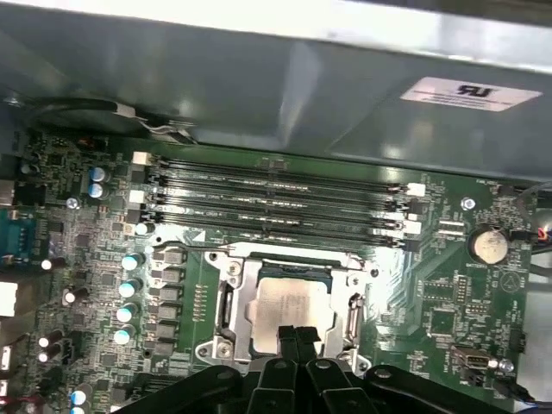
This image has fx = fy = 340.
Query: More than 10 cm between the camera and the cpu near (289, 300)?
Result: Yep
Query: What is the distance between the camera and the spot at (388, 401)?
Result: Roughly 10.4 cm from the viewpoint.
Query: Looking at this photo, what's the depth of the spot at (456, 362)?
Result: Roughly 20.3 cm.
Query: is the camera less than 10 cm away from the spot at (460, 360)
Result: Nope
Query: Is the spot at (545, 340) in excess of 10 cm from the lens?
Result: Yep
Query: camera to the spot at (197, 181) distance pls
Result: Around 19.4 cm.
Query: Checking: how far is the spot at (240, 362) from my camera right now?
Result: Somewhere near 19.2 cm.
